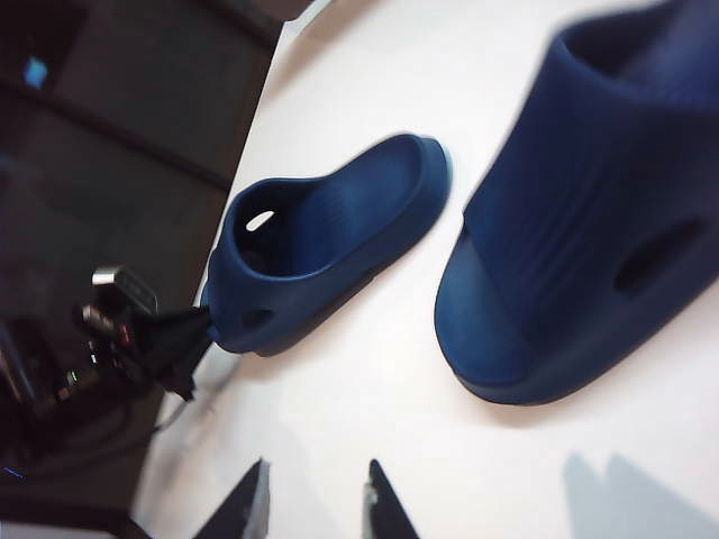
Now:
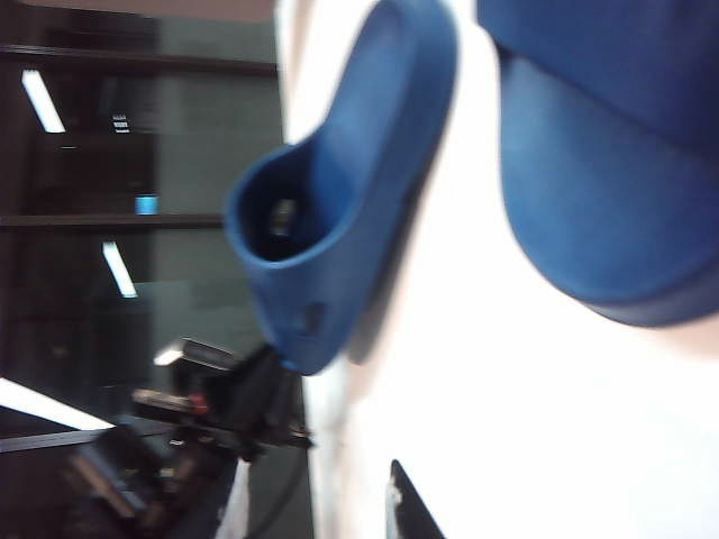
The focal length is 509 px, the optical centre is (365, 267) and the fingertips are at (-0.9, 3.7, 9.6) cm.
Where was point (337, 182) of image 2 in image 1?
[320, 230]
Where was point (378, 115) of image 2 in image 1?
[374, 206]
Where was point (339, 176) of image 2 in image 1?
[323, 227]
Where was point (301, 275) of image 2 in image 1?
[270, 289]
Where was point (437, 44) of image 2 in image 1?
[434, 196]
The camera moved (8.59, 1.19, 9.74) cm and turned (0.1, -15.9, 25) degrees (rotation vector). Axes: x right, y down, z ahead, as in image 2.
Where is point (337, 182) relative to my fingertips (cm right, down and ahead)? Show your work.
Match in image 1: (320, 230)
Lens distortion: small
Without the rotation = (320, 230) rotated by (-0.1, 15.9, -25) degrees = (446, 223)
Disparity in x = 446 - 337 = 109 px
Pixels from centre = 446 - 365 = 81 px
Depth = (focal length * move right - pixels from centre * move ahead) / disparity = (509 * 8.59 - 81 * 9.74) / 109 = (4372.31 - 788.94) / 109 = 3583.37 / 109 = 32.9 cm
Right of the camera = (x - centre x) * depth / focal length = (337 - 365) * 32.9 / 509 = -1.8 cm
Down from the camera = (y - centre y) * depth / focal length = (182 - 267) * 32.9 / 509 = -5.5 cm
Offset = (right, down, depth) - fingertips = (-1.8, -5.5, 32.9) - (-0.9, 3.7, 9.6) = (-0.9, -9.2, 23.3) cm
Would the fingertips close on that exact spot? no
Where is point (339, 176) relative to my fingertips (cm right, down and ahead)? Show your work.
Match in image 1: (323, 227)
Lens distortion: small
Without the rotation = (323, 227) rotated by (-0.1, 15.9, -25) degrees = (448, 218)
Disparity in x = 448 - 339 = 109 px
Pixels from centre = 448 - 365 = 83 px
Depth = (focal length * move right - pixels from centre * move ahead) / disparity = (509 * 8.59 - 83 * 9.74) / 109 = (4372.31 - 808.42) / 109 = 3563.89 / 109 = 32.7 cm
Right of the camera = (x - centre x) * depth / focal length = (339 - 365) * 32.7 / 509 = -1.7 cm
Down from the camera = (y - centre y) * depth / focal length = (176 - 267) * 32.7 / 509 = -5.8 cm
Offset = (right, down, depth) - fingertips = (-1.7, -5.8, 32.7) - (-0.9, 3.7, 9.6) = (-0.8, -9.5, 23.1) cm
Would the fingertips close on that exact spot? no
